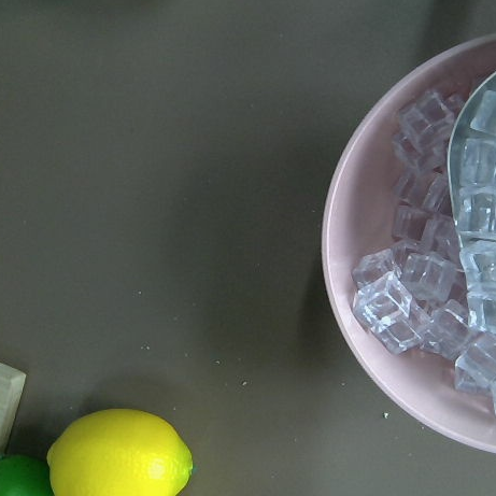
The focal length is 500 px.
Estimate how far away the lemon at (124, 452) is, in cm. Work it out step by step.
Physical size ≈ 8.9 cm
Edge pixels: (48, 452), (189, 452)
Apparent size = 189 - 48 = 141 px
Distance = focal length × physical size / apparent size = 500 × 8.9 / 141 = 31.6 cm
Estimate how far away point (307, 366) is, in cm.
34.8
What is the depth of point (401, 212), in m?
0.318
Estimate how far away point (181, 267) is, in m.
0.356
